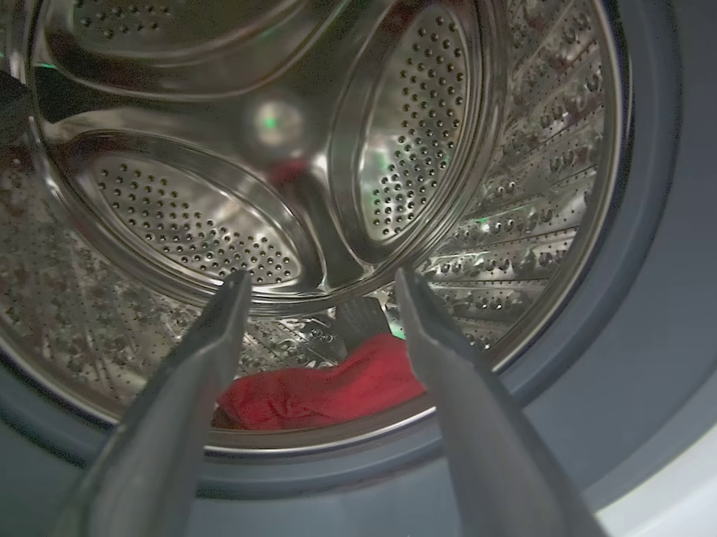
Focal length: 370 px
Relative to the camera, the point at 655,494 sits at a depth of 7.0 in.
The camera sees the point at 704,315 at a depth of 6.5 in.
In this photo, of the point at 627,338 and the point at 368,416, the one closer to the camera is the point at 627,338.
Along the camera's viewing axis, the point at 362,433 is 10.2 in out.
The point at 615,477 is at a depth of 7.0 in.
